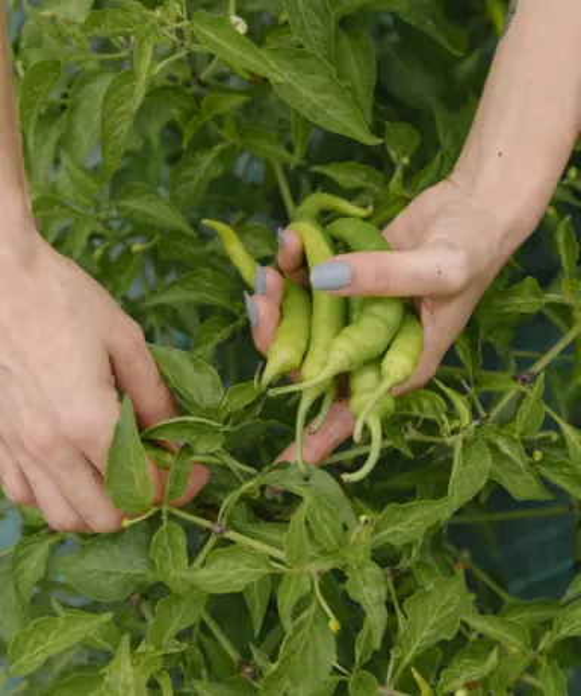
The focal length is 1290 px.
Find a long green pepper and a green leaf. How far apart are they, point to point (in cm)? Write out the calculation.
Long green pepper: at (366, 320), depth ≈ 52.6 cm
Green leaf: at (127, 466), depth ≈ 48.6 cm
Offset in the image plane ≈ 10.8 cm
Depth offset = 52.6 − 48.6 = 4.0 cm
Distance = √(offset in the image plane² + depth offset²) = √(10.8² + 4.0²) = 11.5 cm
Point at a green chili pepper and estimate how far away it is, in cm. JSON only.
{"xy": [320, 326], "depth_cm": 54.1}
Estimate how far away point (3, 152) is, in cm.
49.3
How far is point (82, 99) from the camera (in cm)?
58.3
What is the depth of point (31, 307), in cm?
50.4
